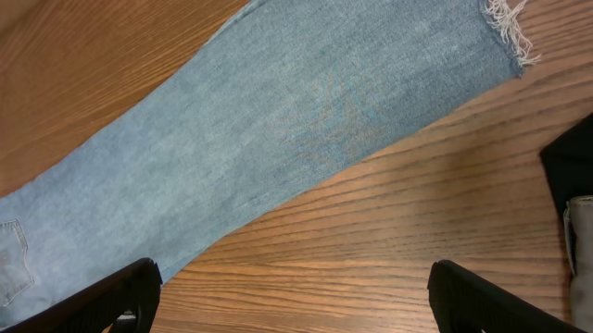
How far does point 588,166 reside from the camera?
0.18 meters

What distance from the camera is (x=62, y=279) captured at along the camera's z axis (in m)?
0.49

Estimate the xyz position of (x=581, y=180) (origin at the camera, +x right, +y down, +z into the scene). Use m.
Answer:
(0.175, 0.009, 0.182)

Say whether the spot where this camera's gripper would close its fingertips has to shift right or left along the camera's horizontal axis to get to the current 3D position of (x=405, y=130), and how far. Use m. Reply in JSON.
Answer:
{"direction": "right", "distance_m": 0.085}

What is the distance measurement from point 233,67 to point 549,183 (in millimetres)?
264

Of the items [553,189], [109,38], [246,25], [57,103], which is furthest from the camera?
[57,103]

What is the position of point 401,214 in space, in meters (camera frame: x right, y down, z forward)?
(0.086, 0.039, 0.239)

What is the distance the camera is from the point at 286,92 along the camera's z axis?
0.27 metres

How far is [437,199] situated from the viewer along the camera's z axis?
22.6cm

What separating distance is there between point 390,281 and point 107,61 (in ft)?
1.30

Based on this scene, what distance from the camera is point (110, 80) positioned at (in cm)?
36.4

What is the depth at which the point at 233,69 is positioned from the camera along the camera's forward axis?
285 millimetres

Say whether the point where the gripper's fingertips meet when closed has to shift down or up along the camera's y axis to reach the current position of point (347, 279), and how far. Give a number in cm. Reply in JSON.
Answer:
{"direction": "down", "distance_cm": 6.8}

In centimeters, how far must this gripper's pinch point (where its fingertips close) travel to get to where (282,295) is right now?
23.0

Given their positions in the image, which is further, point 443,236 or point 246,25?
point 246,25

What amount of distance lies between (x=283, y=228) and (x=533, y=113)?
0.698 feet

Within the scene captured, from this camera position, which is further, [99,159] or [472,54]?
[99,159]

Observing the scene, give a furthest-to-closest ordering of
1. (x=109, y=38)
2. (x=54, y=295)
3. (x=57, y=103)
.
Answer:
(x=54, y=295) → (x=57, y=103) → (x=109, y=38)

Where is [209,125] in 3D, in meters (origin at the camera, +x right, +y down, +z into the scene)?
(-0.086, -0.041, 0.308)

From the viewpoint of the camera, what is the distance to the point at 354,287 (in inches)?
10.51

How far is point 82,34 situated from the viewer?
0.38m

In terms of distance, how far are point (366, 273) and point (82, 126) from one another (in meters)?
0.41

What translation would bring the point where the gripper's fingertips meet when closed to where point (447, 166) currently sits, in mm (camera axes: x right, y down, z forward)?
(113, -34, 125)

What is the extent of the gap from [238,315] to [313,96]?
25.2cm

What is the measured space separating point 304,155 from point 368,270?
114 millimetres

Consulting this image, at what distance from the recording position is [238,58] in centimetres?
28.1

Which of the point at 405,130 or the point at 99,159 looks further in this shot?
the point at 99,159
